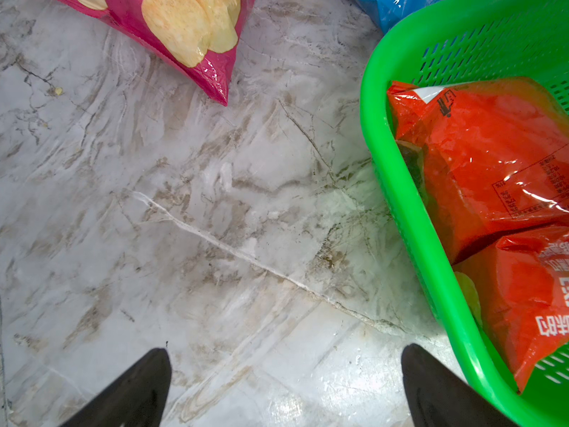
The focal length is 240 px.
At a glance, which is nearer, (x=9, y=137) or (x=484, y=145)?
(x=484, y=145)

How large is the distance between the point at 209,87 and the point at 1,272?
0.883 feet

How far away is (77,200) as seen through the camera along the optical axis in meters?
0.249

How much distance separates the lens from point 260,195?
24.3 cm

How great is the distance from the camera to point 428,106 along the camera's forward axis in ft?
0.519

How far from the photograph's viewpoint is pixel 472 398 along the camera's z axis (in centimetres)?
6.3

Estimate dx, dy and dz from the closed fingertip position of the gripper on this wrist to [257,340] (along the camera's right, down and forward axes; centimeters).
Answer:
(-2.6, 5.7, 12.5)

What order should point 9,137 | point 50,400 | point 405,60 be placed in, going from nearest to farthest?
point 405,60
point 50,400
point 9,137

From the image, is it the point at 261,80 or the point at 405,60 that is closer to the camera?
the point at 405,60

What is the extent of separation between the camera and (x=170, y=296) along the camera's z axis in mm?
228

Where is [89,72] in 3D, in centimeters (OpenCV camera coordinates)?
(-22.1, -14.9, 27.6)

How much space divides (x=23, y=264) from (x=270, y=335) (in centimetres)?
25.6

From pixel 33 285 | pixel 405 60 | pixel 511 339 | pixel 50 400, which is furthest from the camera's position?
pixel 33 285

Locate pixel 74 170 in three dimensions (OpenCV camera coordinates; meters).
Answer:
(-0.223, -0.042, 0.255)

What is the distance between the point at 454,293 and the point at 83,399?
312 mm

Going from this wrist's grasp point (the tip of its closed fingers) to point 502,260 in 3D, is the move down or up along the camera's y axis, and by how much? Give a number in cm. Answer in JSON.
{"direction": "up", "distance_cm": 2.5}

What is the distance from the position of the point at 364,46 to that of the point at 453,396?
1.000 ft

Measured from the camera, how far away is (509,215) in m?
0.148

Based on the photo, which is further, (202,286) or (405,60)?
(202,286)

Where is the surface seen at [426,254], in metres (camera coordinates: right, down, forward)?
(0.080, 0.022, 0.134)

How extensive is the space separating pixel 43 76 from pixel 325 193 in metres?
0.341

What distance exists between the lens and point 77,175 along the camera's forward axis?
254 millimetres

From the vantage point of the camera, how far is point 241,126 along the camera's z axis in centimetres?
25.8

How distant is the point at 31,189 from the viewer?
0.828 ft

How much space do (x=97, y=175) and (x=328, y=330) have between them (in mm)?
276

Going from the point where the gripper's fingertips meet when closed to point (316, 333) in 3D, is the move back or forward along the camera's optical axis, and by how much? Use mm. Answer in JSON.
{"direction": "forward", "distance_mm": 125}

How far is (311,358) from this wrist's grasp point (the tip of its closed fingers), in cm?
14.2
